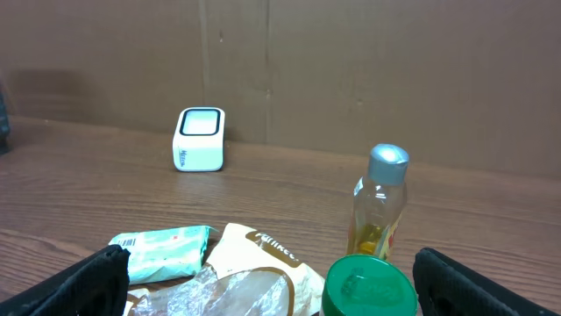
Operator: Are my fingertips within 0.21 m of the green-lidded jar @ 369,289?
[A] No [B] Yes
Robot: B
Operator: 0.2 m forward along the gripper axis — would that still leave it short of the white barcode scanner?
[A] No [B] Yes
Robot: B
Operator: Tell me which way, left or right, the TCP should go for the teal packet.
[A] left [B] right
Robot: A
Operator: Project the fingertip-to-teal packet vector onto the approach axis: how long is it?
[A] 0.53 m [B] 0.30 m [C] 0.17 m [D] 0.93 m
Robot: C
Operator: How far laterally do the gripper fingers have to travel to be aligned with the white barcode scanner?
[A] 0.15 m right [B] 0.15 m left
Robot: B
